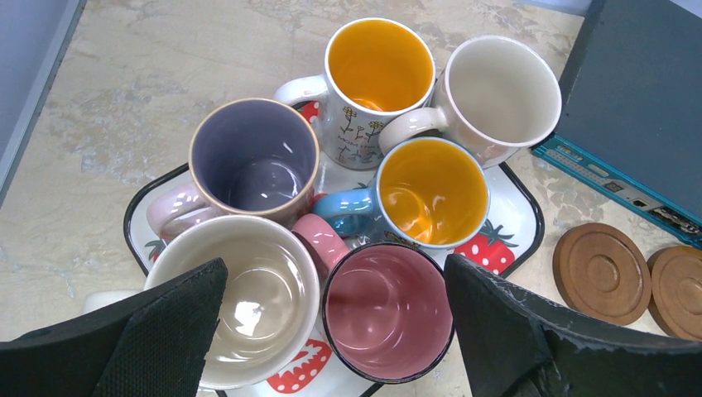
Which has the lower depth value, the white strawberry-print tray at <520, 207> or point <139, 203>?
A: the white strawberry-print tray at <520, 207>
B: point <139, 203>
B
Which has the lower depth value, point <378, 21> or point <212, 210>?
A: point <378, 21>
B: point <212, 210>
B
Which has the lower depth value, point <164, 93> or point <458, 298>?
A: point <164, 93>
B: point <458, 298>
B
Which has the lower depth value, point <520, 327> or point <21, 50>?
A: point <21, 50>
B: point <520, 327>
B
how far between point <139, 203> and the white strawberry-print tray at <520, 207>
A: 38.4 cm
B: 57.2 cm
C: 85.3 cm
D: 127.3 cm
A
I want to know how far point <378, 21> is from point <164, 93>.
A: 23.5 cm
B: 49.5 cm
A
